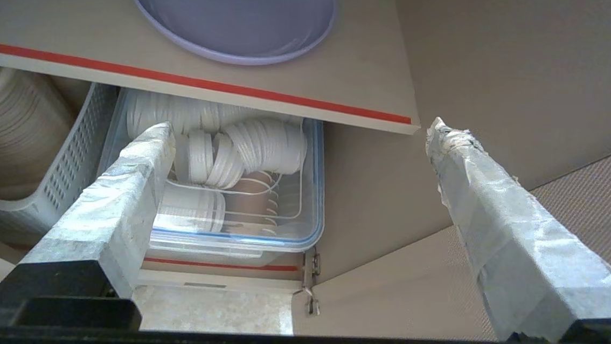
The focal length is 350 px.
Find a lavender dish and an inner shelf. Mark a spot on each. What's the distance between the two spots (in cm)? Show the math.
Lavender dish: pixel (231, 7), depth: about 34.5 cm
Inner shelf: pixel (362, 91), depth: about 33.9 cm
Gap in the image plane: about 15.4 cm
Depth gap = 34.5 - 33.9 = 0.6 cm
Distance = sqrt(gap in the image plane^2 + depth gap^2) = sqrt(15.4^2 + 0.6^2) = 15.4 cm
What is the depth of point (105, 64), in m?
0.290
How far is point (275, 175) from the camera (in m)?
0.562
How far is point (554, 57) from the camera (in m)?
0.205
